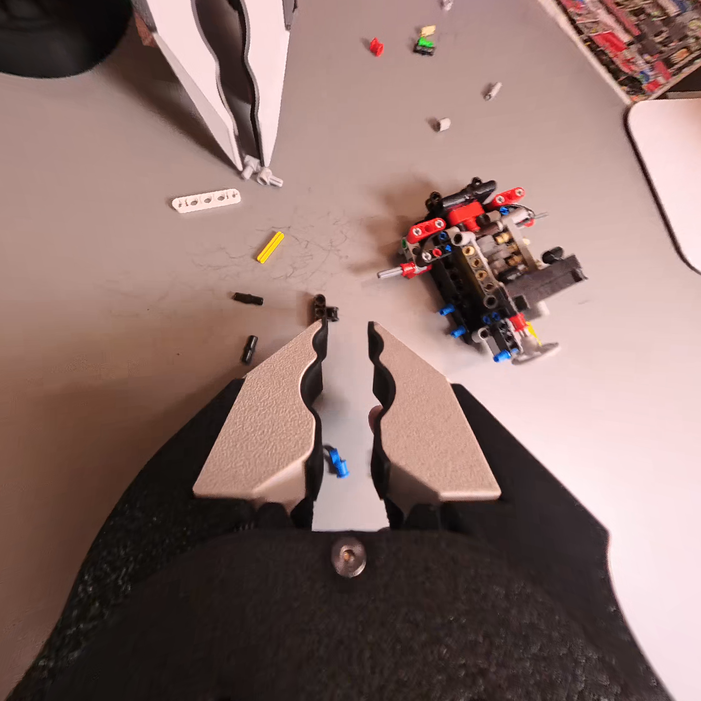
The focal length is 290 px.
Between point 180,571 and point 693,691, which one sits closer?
point 180,571

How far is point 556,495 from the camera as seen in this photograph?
6.3cm

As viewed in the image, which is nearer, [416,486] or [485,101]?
[416,486]

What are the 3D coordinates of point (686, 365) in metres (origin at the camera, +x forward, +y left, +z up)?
(0.219, -0.251, -0.011)

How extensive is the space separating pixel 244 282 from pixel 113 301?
7.1cm

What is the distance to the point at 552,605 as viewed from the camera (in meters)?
0.044

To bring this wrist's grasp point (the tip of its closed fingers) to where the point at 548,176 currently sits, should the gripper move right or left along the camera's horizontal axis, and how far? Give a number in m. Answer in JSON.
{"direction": "right", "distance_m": 0.156}

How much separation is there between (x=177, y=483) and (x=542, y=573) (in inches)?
2.87

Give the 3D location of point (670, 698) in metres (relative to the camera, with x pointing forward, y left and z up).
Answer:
(0.040, -0.043, -0.047)

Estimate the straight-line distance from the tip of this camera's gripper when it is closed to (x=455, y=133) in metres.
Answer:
0.186

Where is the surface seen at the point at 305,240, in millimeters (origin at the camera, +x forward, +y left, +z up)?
(190, 29, 71)

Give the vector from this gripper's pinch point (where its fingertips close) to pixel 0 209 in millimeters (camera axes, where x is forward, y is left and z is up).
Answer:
(11, 195, 64)

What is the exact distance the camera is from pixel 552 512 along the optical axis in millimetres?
60

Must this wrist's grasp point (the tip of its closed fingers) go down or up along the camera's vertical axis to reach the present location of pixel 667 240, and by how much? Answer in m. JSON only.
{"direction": "up", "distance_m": 0.076}

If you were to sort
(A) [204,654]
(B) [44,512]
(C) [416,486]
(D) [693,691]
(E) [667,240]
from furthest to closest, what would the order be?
(E) [667,240] → (D) [693,691] → (B) [44,512] → (C) [416,486] → (A) [204,654]

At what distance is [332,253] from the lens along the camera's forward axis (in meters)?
0.191

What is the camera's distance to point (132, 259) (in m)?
0.170

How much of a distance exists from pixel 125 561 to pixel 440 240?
0.186m

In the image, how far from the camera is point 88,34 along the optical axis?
7.08 inches

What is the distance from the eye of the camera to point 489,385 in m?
0.191

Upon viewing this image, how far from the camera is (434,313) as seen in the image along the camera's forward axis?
0.195 metres

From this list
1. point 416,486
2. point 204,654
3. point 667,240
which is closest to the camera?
point 204,654

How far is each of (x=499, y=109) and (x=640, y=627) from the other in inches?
14.55

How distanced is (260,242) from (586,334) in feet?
0.768

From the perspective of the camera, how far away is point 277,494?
0.217 feet

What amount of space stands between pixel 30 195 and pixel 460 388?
9.85 inches

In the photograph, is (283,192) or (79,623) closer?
(79,623)
